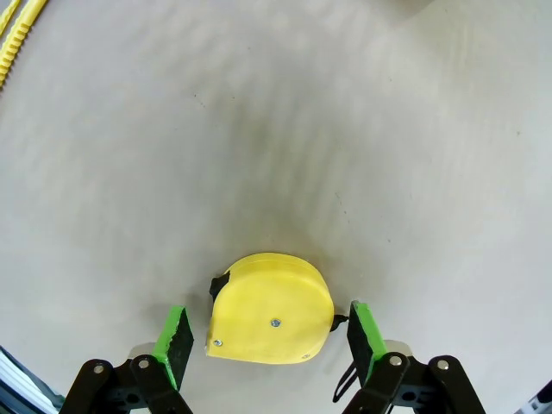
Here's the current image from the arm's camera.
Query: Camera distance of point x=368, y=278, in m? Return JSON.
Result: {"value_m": 0.154}
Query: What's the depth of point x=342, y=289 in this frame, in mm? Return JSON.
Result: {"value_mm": 157}
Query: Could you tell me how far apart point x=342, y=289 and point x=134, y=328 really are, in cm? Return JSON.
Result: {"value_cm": 13.3}
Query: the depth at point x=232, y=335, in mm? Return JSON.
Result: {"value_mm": 131}
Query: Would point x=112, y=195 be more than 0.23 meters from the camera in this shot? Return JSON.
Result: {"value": false}
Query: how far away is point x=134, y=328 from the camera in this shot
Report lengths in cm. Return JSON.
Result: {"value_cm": 18.4}
